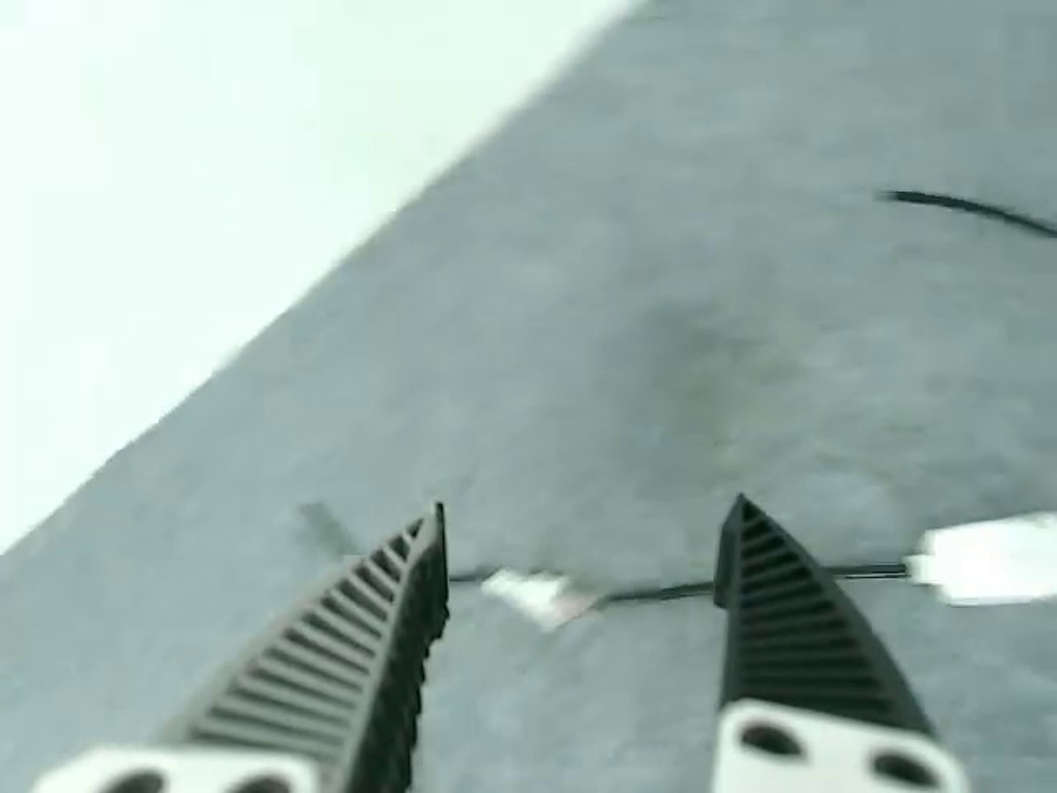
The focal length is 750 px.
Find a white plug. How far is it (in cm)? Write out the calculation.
Position in the image: (988, 562)
Endpoints: (979, 523), (991, 603)
Apparent span = √((991 − 979)² + (603 − 523)²) = 81 px
Actual span ≈ 3.3 cm
Distance = focal length × actual span / apparent span = 750 × 3.3 / 81 = 30.6 cm
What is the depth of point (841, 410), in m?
0.351
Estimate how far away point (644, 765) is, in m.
0.316
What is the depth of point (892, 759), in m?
0.073
